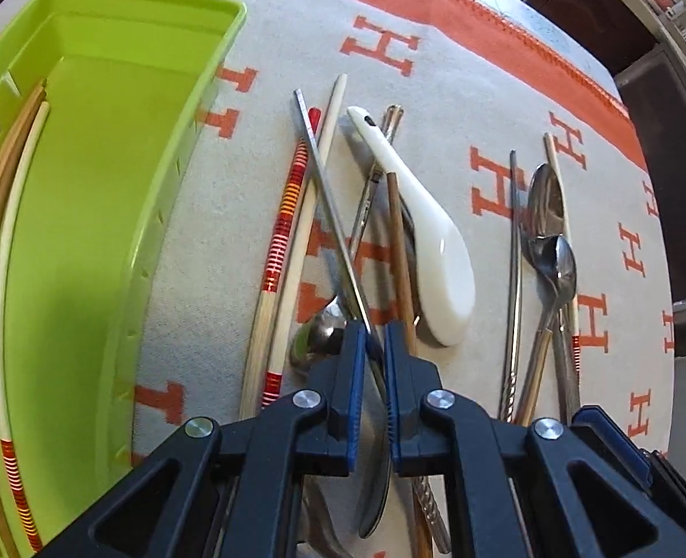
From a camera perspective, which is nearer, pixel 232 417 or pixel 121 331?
pixel 121 331

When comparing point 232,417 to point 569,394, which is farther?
point 569,394

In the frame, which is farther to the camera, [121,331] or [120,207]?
[120,207]

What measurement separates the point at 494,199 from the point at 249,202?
137 millimetres

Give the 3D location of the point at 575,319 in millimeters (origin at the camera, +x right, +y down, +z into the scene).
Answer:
(146, 30, 187)

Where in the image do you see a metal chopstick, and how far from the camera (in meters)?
(328, 195), 0.148 meters

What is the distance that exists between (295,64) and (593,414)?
23.7 cm

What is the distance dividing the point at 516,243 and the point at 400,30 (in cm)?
16.2

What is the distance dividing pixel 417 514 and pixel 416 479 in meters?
0.02

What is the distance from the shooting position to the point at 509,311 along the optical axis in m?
0.17

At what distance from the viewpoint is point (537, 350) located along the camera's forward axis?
0.17 m

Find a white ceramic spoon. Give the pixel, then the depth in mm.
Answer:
(442, 266), 139 mm

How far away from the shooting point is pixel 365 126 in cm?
15.3

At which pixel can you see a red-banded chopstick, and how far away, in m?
[284,231], 0.142 m

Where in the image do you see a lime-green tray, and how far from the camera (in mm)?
(231,14), 107 mm

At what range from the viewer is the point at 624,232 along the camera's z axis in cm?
23.8

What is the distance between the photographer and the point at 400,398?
8.5 cm

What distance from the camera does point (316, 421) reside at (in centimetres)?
8.2

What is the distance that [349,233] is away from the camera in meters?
0.15

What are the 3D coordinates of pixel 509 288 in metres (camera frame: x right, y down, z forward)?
(0.091, 0.007, 0.178)

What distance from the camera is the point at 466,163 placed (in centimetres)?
18.6
